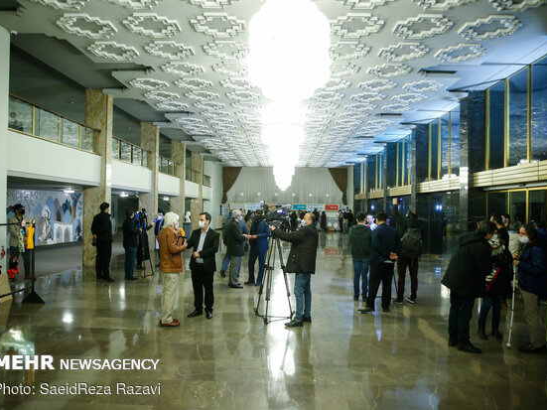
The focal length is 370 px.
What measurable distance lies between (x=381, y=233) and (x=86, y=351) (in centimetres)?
439

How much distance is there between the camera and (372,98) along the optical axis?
10437 millimetres

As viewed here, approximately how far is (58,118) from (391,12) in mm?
7714

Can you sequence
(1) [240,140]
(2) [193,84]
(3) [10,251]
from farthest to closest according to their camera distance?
(1) [240,140] > (2) [193,84] > (3) [10,251]

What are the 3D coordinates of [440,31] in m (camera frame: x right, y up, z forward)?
(2.79, 2.91, 6.16)

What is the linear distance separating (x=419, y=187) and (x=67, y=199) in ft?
50.3

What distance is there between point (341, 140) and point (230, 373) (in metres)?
14.9

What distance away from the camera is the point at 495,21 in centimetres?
586

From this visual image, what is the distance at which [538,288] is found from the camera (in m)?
4.27

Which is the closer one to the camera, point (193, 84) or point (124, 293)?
point (124, 293)

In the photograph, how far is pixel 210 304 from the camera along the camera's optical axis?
18.1 feet

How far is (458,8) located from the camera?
17.8ft

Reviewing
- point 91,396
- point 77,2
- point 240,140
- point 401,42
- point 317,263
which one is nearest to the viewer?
point 91,396

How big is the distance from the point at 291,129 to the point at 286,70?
349 centimetres

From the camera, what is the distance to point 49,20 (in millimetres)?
6253

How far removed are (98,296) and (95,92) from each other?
6525 mm

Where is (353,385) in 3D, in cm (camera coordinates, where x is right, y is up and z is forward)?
(74, -166, 339)

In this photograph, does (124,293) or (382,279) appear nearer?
(382,279)

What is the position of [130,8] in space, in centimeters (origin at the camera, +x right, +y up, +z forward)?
(-218, 300, 572)

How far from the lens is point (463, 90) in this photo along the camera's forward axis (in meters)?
10.1

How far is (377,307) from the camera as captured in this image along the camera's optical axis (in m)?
6.30

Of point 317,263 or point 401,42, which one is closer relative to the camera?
point 401,42

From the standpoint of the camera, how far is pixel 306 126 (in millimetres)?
14172
